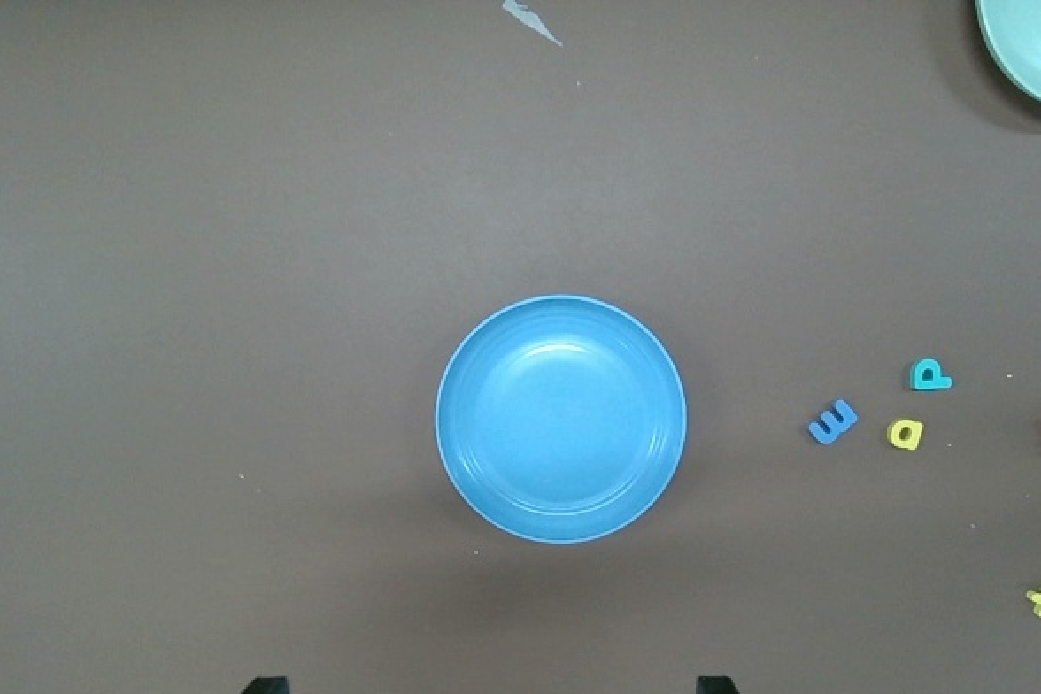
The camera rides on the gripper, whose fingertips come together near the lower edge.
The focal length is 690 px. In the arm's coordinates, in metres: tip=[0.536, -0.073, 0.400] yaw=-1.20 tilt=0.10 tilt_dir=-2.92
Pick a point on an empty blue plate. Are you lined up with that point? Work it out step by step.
Empty blue plate: pixel (563, 418)
Spot straight below the gripper: (532, 419)
Gap right in the image ≈ 0.025 m
Gap up in the image ≈ 0.000 m
Image right, in the arm's axes = (cos(yaw), sin(yaw)) = (cos(-1.20), sin(-1.20)) = (0.362, -0.932)
Image up, in the arm's axes = (-sin(yaw), cos(yaw)) = (0.932, 0.362)
Move = gap right · image right + gap up · image up = 0.025 · (0.362, -0.932) + 0.000 · (0.932, 0.362) = (0.009, -0.023) m
Goal = tip + move = (0.536, -0.073) + (0.009, -0.023) = (0.545, -0.096) m
Distance to move = √(0.009² + (-0.023)²) = 0.025 m
Lined up (within 0.02 m)? 0.025 ≥ 0.02, so no
